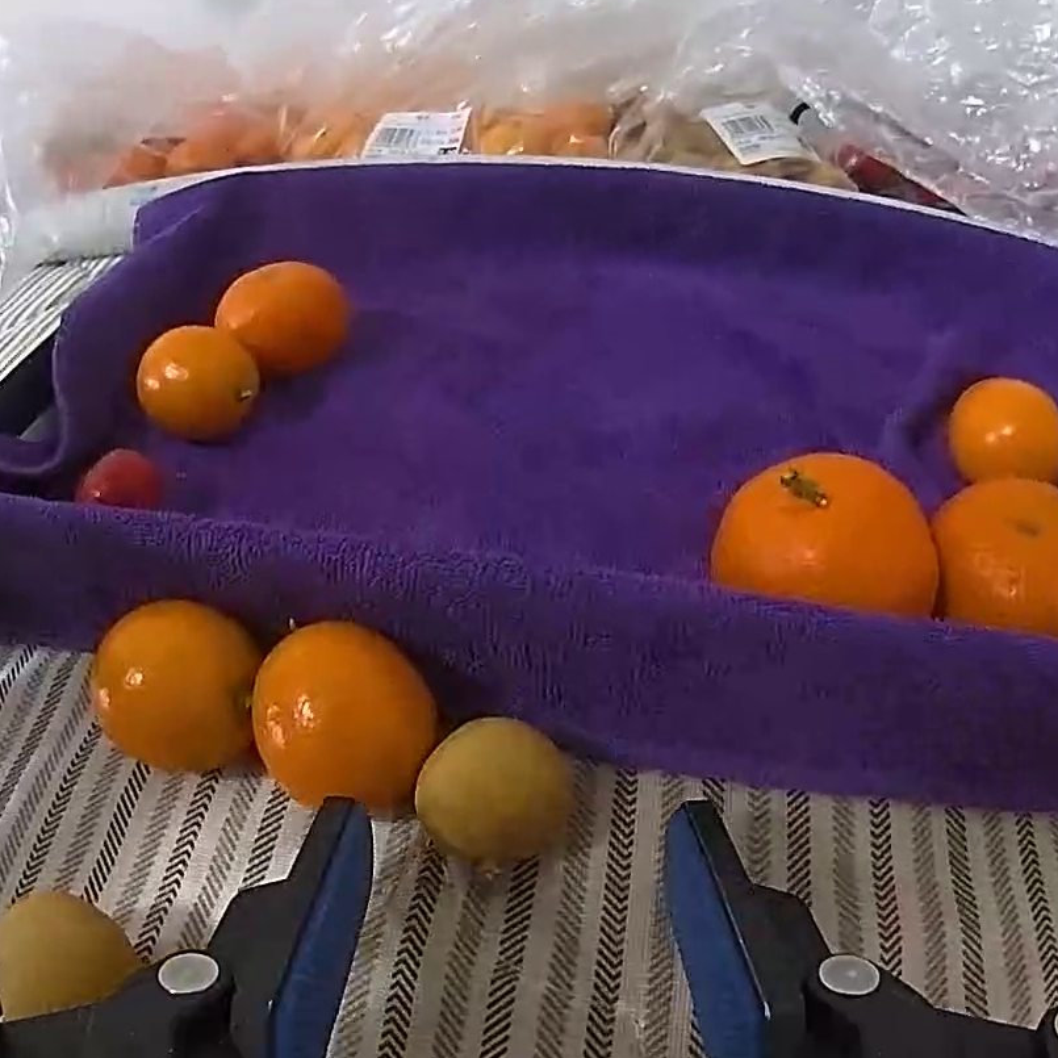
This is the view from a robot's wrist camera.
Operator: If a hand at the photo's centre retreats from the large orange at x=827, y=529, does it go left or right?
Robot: Left
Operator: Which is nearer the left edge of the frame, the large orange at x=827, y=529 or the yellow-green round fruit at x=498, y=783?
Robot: The yellow-green round fruit
